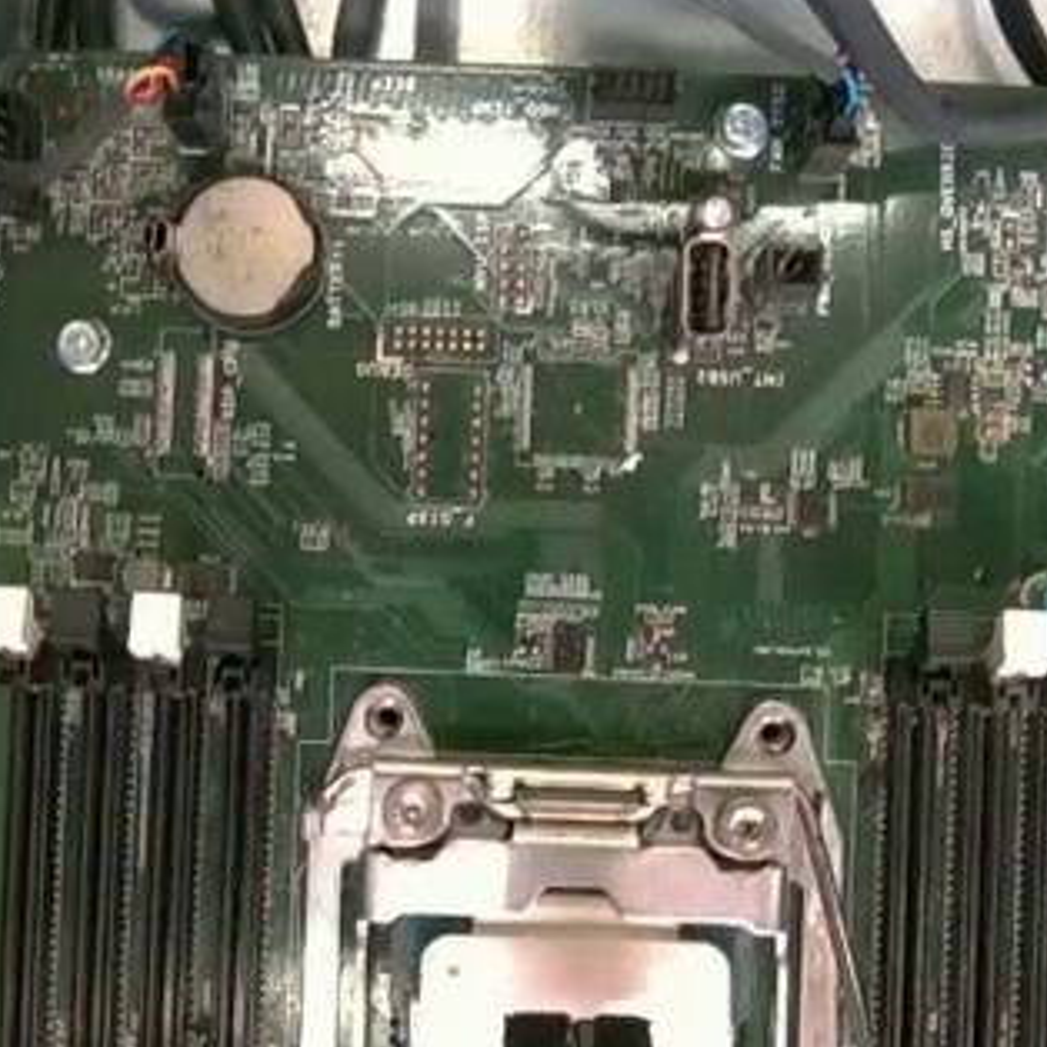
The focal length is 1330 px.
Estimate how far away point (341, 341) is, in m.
0.19
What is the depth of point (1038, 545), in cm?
19.1
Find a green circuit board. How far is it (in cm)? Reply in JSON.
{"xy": [548, 448], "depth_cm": 19.1}
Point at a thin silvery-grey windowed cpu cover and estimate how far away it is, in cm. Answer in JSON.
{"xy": [565, 828], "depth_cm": 18.3}
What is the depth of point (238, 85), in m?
0.19
